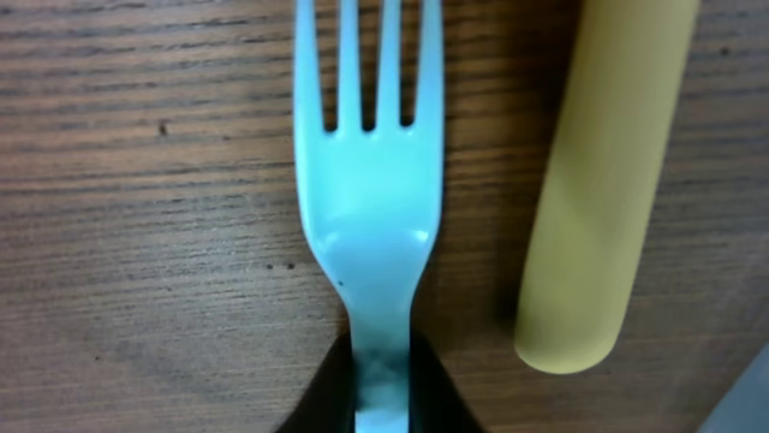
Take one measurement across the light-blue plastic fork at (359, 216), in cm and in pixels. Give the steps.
Actual span ≈ 2.5 cm
Endpoints: (302, 216), (439, 216)
Span in pixels = 439 - 302 = 137 px
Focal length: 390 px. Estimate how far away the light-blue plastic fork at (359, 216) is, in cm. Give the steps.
Depth = focal length × actual span / span in pixels = 390 × 2.5 / 137 = 7.1 cm
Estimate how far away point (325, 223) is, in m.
0.071
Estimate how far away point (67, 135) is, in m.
0.068
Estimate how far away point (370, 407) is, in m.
0.089
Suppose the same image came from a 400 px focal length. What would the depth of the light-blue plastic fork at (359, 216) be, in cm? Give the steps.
Depth = focal length × actual span / span in pixels = 400 × 2.5 / 137 = 7.3 cm
